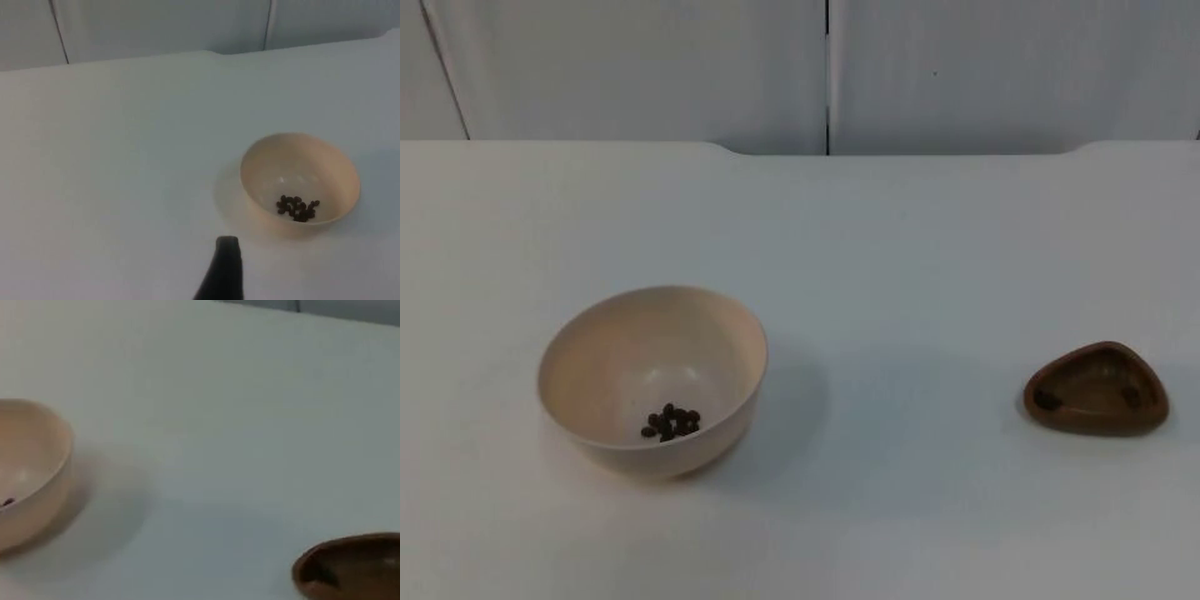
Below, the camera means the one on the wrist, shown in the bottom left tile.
How far does the cup at (365, 577) lie from the point of view of this shot? ~52.7 centimetres
ok so the spot at pixel (281, 550) and the spot at pixel (263, 311), which one is further away from the camera in this shot the spot at pixel (263, 311)
Give the depth of the spot at pixel (369, 370) relative to the camera. ~73.1 centimetres
I want to know how far the spot at pixel (97, 398) is from the camera. ~75.2 centimetres
Quick one: depth of the spot at pixel (56, 439)? ~62.8 centimetres
Is it the spot at pixel (258, 324) or the spot at pixel (237, 589) that's closer to the camera? the spot at pixel (237, 589)
If I drew a straight line from the cup at (365, 577) to the spot at pixel (263, 311), how long would it be? ~40.4 centimetres
Estimate the true distance between the spot at pixel (369, 370) and the spot at pixel (56, 439). ~30.7 centimetres
